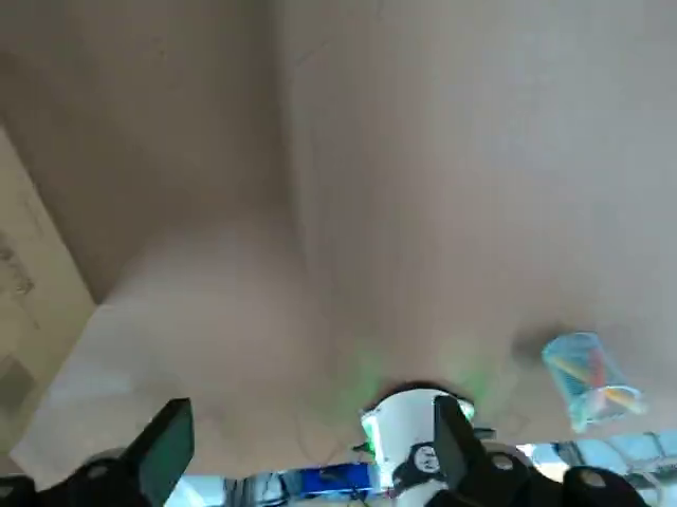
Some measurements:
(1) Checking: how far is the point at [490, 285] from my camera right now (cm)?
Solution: 52.5 centimetres
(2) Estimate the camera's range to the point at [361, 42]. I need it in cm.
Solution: 35.0 centimetres
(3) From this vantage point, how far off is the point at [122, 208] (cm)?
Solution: 44.0 centimetres
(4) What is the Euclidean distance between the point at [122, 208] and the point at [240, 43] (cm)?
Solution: 22.0 centimetres
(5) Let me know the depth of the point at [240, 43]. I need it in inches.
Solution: 13.7 inches
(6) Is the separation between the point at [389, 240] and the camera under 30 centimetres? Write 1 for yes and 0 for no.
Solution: 0
